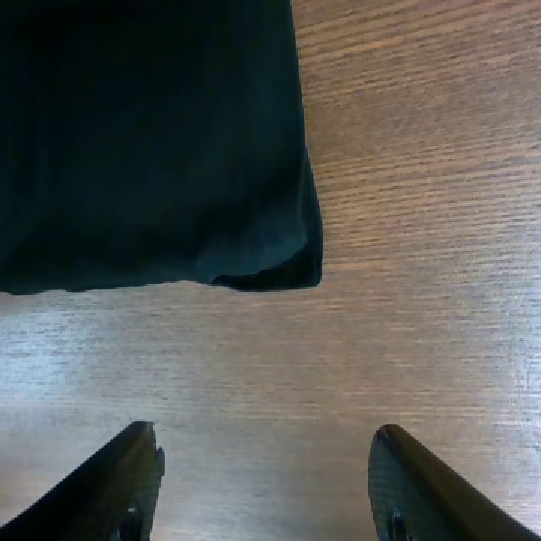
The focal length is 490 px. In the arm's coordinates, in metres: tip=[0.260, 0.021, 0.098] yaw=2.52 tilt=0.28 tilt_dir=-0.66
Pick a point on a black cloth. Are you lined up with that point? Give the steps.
Black cloth: at (45, 143)
Where the gripper would land: (342, 250)
Gap right in the picture ≈ -0.122 m
Gap up in the picture ≈ 0.036 m
Picture right, in the arm's axes = (cos(yaw), sin(yaw)) = (cos(2.52), sin(2.52)) = (-0.813, 0.582)
Picture up, in the arm's axes = (-sin(yaw), cos(yaw)) = (-0.582, -0.813)
Move = gap right × picture right + gap up × picture up = -0.122 × (-0.813, 0.582) + 0.036 × (-0.582, -0.813) = (0.078, -0.100) m
Target = tip + move = (0.260, 0.021) + (0.078, -0.100) = (0.338, -0.079) m
Length of the move = √(0.078² + (-0.100)²) = 0.127 m
Lined up (within 0.02 m)? 0.127 ≥ 0.02, so no
